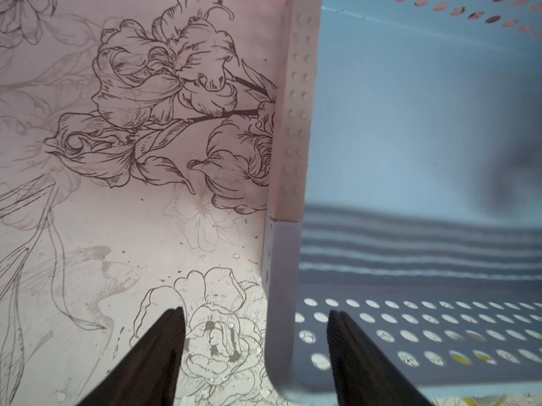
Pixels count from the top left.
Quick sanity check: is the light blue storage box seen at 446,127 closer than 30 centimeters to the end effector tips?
Yep.
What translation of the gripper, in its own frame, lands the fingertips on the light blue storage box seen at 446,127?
14.9 centimeters right, 4.3 centimeters up, 12.6 centimeters forward.
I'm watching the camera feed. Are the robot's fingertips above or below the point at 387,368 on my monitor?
Above.
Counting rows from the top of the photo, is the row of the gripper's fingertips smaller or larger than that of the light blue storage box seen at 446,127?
Larger.
